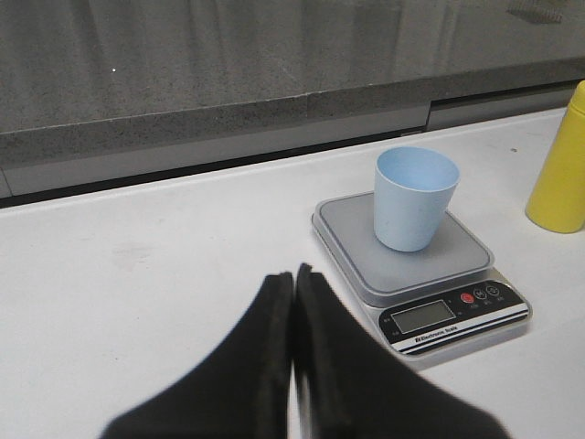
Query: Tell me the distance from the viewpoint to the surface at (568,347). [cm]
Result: approx. 39.7 cm
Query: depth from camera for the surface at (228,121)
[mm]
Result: approx. 567 mm
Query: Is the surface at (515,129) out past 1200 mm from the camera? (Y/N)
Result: N
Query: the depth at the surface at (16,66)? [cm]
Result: approx. 63.6 cm
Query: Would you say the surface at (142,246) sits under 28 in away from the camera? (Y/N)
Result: Y
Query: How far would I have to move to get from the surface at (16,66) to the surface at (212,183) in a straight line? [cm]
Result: approx. 33.2 cm
